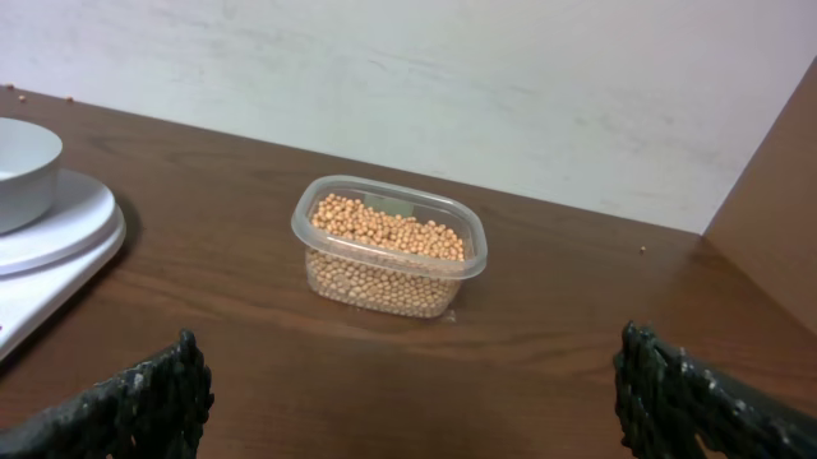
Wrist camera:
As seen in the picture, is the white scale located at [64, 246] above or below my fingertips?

above

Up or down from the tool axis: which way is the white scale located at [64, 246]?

down

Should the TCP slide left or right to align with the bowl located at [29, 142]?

left

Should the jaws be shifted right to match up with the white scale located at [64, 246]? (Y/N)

N

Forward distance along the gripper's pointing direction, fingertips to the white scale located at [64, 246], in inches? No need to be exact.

7

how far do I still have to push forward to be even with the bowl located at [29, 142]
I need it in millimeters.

228

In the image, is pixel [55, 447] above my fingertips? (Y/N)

N

